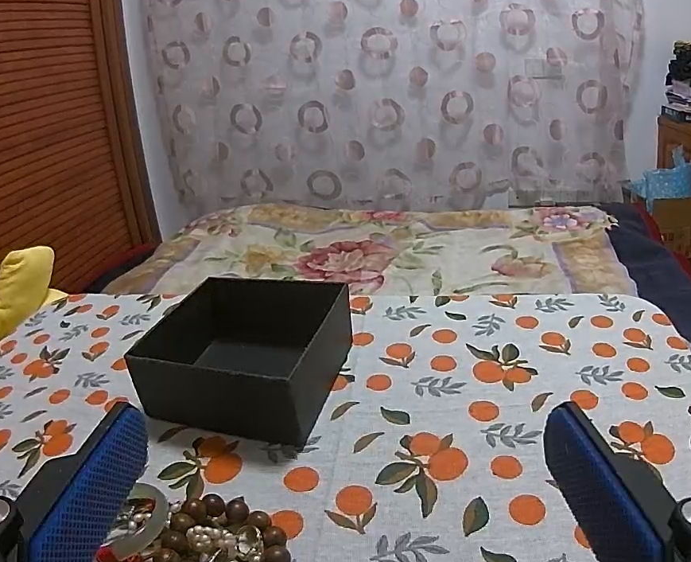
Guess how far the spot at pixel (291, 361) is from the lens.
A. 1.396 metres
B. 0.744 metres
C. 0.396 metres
C.

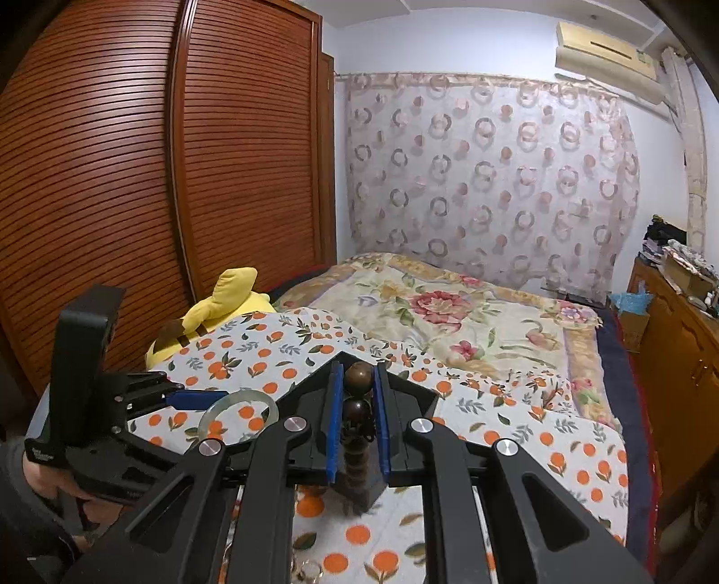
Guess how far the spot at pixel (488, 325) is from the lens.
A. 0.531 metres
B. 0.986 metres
B.

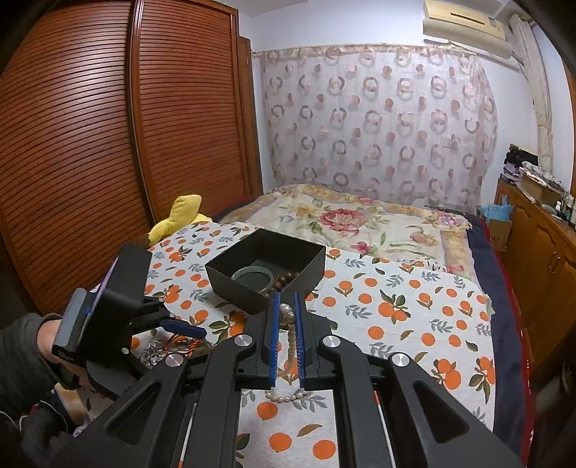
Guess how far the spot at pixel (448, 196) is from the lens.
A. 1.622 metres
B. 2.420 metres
A.

